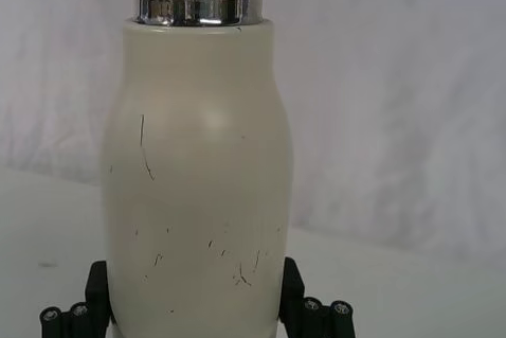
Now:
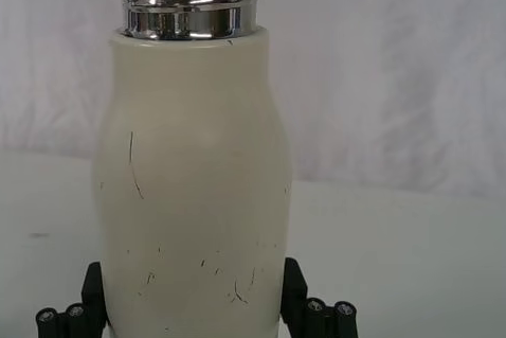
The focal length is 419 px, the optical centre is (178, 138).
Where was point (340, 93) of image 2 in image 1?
[340, 149]
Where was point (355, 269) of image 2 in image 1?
hidden
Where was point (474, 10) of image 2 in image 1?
[472, 87]
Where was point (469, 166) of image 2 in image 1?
[455, 229]
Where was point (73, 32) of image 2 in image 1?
[89, 61]
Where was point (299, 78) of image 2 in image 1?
[302, 130]
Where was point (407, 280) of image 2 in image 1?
out of view
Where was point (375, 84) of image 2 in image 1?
[374, 144]
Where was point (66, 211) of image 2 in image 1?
[71, 242]
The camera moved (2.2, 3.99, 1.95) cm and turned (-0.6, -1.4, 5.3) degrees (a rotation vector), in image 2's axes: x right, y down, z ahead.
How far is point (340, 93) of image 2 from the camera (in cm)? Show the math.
Match in image 1: (340, 149)
Lens distortion: small
Without the rotation = (340, 149) rotated by (0.6, 1.4, -5.3) degrees = (352, 129)
Shift in y = 129 - 93 = 36 px
Pixels from centre = 129 - 138 = -9 px
Depth = (focal length * move down - pixels from centre * move ahead) / shift = (419 * 3.99 - (-9) * 1.95) / 36 = (1671.81 - (-17.55)) / 36 = 1689.36 / 36 = 46.9 cm
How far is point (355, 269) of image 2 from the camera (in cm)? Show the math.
Match in image 1: hidden, so can't triangulate
Depth by eye ~ 32.3 cm
